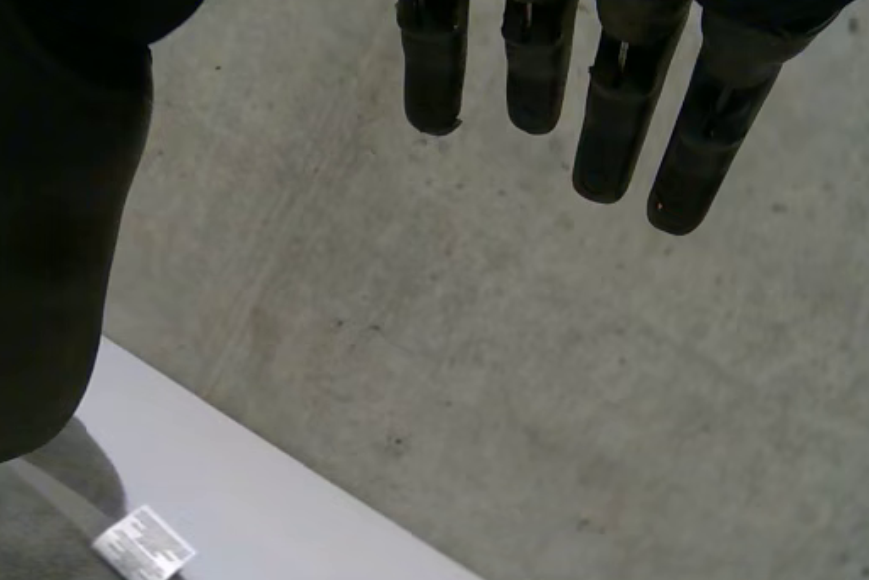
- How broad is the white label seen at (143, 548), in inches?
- ~1.7 in
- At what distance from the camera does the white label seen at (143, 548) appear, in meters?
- ~0.388 m
